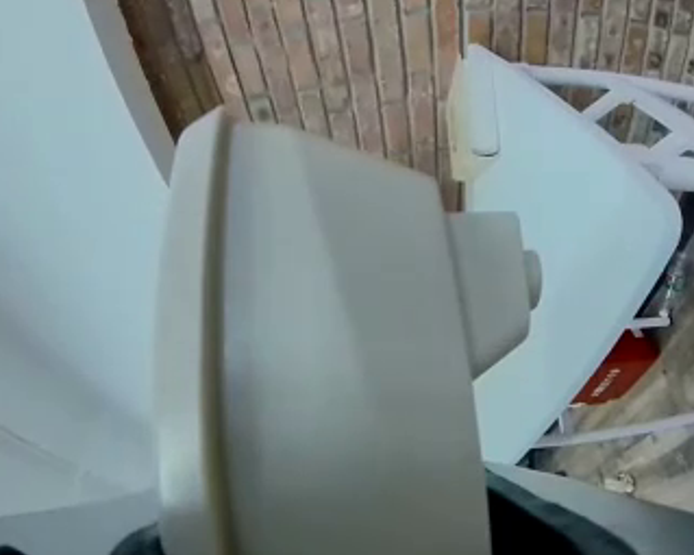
Operator: Point column 625, row 364 vs point column 475, row 96: how much deeper into the scene is the first?
Robot: 46.4 centimetres.
Operator: From the camera, how far is the cream telephone handset seen at column 318, row 401?
Robot: 5.9 centimetres.
Operator: Estimate how far the cream telephone handset seen at column 318, row 401 lies from point column 425, row 466 in the physical scene.
Robot: 2.7 centimetres.
Operator: Could you tell me how far apart point column 475, row 96 and point column 259, row 96 really are?
Robot: 48.7 centimetres.
Operator: What depth does the camera see point column 259, row 96 at?
Robot: 69.2 centimetres.
Operator: Tell me the distance from the viewpoint to point column 238, row 227.
Robot: 6.6 centimetres.
Operator: what depth is point column 457, row 96 at
Robot: 46.3 centimetres.
Operator: Judge whether point column 425, row 466 lies more than 13 centimetres away from the camera.
Robot: Nope.
